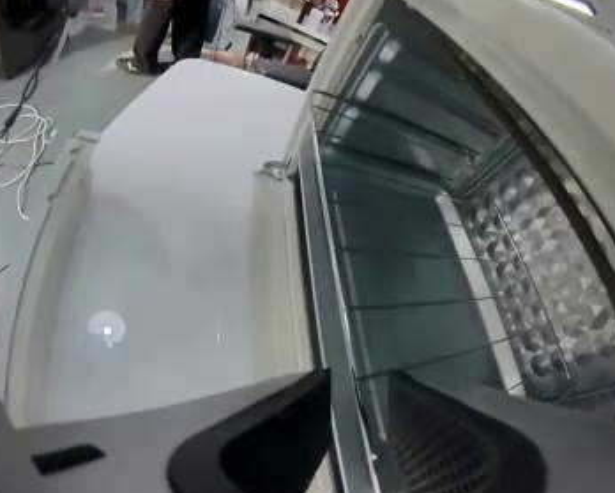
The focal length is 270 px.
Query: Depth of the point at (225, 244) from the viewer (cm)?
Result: I'd say 26cm.
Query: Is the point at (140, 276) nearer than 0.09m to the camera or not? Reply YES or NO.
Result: NO
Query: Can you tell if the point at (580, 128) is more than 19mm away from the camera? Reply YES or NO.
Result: YES
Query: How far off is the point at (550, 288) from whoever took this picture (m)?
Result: 0.21m from the camera.
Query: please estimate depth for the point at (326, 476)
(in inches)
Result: Estimated at 7in.
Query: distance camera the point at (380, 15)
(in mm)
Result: 153mm, roughly.
